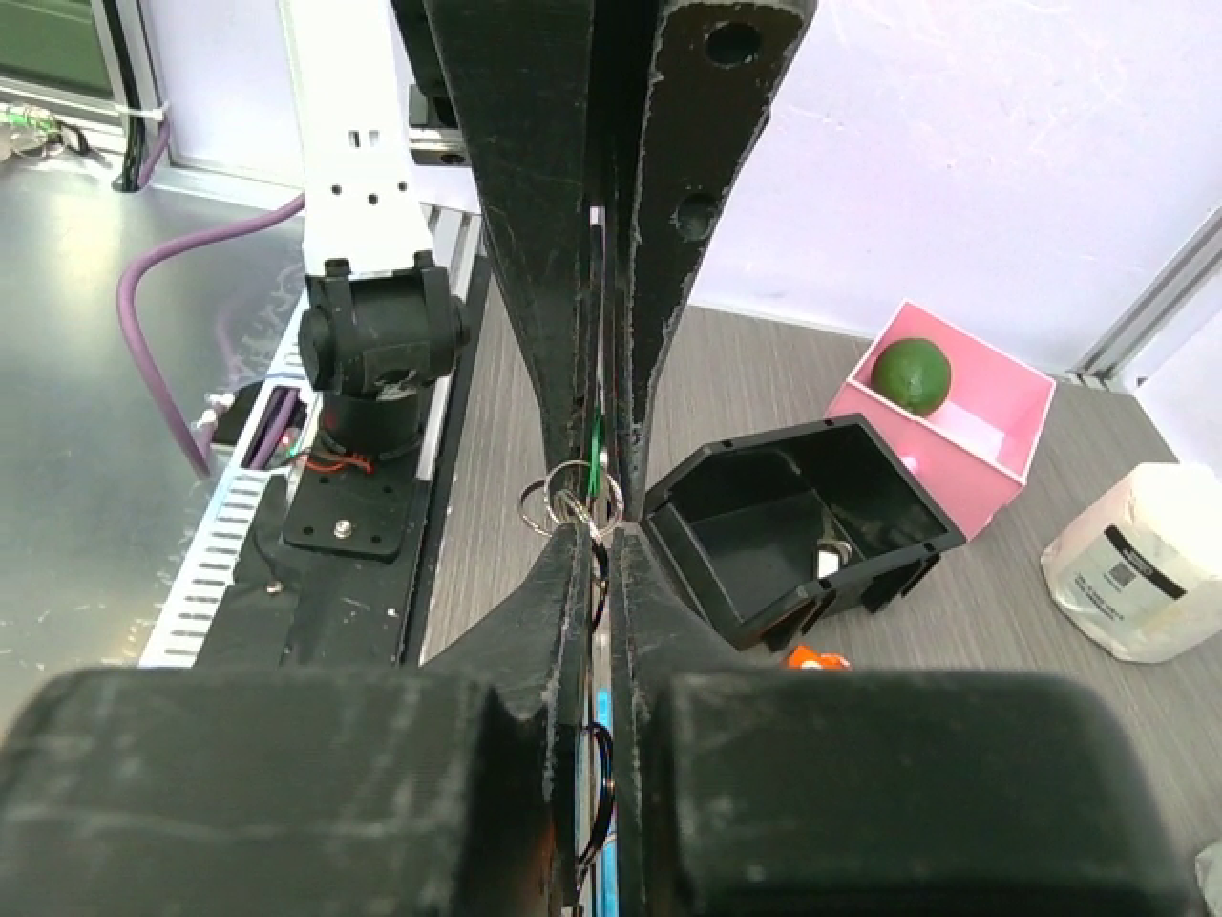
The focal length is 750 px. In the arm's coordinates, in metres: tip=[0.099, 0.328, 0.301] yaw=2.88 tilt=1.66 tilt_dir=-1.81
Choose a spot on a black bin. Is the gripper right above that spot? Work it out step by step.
Black bin: at (739, 516)
Going straight down, the gripper lands at: (463, 914)
Offset right in the picture: about 0.163 m
Offset up in the picture: about 0.266 m
Picture right, in the arm's axes = (cos(yaw), sin(yaw)) = (cos(2.88), sin(2.88)) = (-0.966, 0.259)
Picture up, in the arm's axes = (-sin(yaw), cos(yaw)) = (-0.259, -0.966)
Move = offset right * picture right + offset up * picture up = 0.163 * (-0.966, 0.259) + 0.266 * (-0.259, -0.966) = (-0.226, -0.215) m
Goal = tip + move = (0.099, 0.328) + (-0.226, -0.215) = (-0.127, 0.113) m
Distance to move = sqrt((-0.226)^2 + (-0.215)^2) = 0.312 m
Lined up (within 0.02 m)? 0.312 >= 0.02, so no
